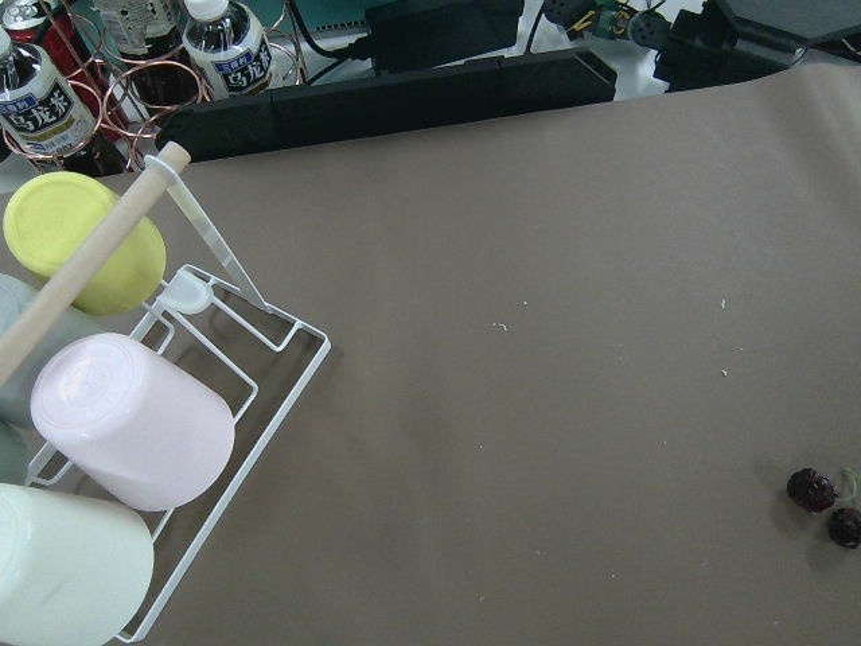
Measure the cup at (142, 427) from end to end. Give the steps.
Physical size ≈ 10.0 cm
Edge pixels: (52, 359), (213, 480)
Size in the image = sqrt((213 - 52)^2 + (480 - 359)^2) = 201 px
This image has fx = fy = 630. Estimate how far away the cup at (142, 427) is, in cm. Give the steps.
Depth = focal length * physical size / size in the image = 630 * 10.0 / 201 = 31.3 cm
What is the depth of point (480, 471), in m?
0.420
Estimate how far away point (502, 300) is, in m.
0.470
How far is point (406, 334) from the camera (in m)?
0.461
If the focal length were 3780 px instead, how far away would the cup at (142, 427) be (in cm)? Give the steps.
Depth = focal length * physical size / size in the image = 3780 * 10.0 / 201 = 188.1 cm
